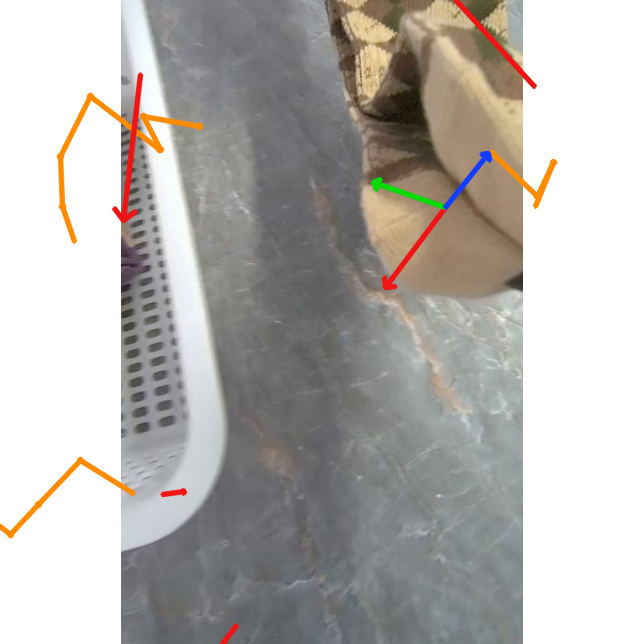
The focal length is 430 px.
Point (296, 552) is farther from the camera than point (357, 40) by 9.2 cm.
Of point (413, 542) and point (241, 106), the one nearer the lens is point (413, 542).
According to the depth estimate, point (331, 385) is 27.1 cm from the camera.
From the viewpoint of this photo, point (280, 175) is 30.5 cm away.
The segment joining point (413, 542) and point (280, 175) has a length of 24.0 cm.
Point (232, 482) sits 26.8 cm from the camera.
